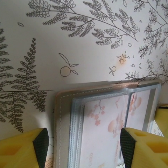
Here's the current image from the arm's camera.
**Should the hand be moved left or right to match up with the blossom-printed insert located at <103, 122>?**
Right.

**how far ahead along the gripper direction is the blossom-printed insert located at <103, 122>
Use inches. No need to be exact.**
1 inch.

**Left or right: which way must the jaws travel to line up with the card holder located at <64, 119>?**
Left.

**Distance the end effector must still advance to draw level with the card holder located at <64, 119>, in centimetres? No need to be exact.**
1 centimetre.

